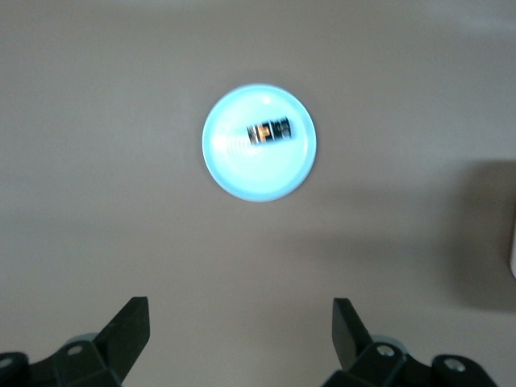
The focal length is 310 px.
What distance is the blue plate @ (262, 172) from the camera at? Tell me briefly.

Its depth is about 0.525 meters.

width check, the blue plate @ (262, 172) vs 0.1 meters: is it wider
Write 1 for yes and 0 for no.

1

